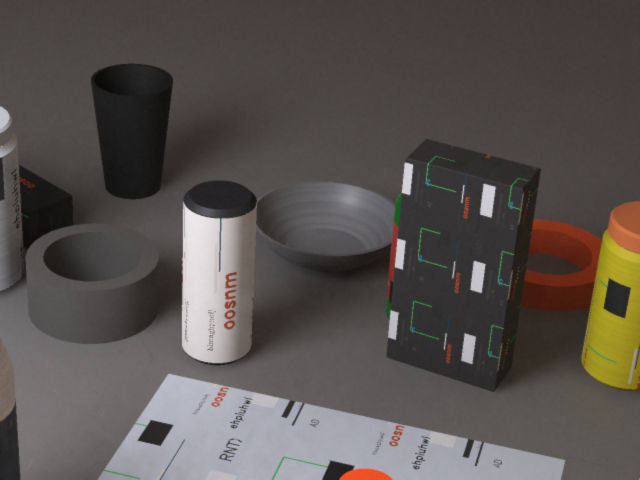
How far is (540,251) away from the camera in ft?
4.15

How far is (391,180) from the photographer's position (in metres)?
1.37

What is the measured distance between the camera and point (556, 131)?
1486mm

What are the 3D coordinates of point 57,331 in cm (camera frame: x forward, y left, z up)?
(110.4, 20.1, -7.0)

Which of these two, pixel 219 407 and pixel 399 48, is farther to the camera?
pixel 399 48

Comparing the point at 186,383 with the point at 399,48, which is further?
the point at 399,48

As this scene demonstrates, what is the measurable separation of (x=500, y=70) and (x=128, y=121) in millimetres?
521

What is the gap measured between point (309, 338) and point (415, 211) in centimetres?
15.2

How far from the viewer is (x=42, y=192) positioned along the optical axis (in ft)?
4.03

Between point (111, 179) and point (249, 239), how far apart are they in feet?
0.98

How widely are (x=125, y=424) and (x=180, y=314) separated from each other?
0.486 ft

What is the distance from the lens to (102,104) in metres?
1.26

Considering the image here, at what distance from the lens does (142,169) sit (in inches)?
50.89

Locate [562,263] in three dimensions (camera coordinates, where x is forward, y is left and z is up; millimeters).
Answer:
(1252, -210, -20)

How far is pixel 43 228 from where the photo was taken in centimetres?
122.0

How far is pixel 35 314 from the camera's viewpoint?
111.5 centimetres
